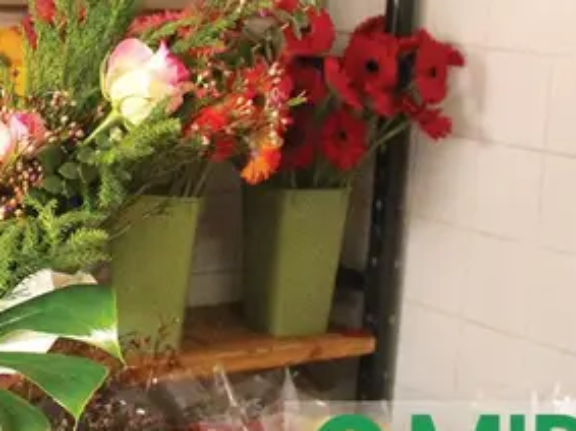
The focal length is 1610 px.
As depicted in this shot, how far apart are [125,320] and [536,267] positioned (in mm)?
649

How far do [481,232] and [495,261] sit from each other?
5cm

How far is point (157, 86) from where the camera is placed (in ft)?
3.86

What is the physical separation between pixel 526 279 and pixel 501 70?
0.32 m

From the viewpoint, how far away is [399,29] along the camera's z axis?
2.66 metres

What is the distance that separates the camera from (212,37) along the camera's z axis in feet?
4.41

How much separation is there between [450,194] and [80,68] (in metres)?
1.44

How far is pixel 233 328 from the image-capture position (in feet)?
8.71

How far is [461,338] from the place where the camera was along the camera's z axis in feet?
8.68

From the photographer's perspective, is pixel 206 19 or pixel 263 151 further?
pixel 263 151

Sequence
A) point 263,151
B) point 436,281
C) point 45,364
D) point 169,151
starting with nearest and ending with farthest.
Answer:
point 45,364 → point 169,151 → point 263,151 → point 436,281

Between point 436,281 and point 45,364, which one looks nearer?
point 45,364

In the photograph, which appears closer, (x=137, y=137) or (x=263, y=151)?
(x=137, y=137)

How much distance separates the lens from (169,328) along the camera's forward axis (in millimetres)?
2341

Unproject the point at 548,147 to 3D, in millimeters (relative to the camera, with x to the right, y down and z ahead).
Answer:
(381, -101, 2467)

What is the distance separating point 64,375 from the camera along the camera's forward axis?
110cm

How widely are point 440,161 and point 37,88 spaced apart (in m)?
1.46

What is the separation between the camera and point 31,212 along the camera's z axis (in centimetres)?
118

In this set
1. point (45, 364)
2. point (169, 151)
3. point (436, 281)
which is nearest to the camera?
point (45, 364)

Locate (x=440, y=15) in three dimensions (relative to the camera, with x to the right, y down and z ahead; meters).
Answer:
(0.24, -0.32, 2.63)

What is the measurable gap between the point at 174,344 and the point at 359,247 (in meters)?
0.56

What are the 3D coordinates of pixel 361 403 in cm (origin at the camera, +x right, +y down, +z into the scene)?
(11, 29, 251)

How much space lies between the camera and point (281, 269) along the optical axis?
258cm
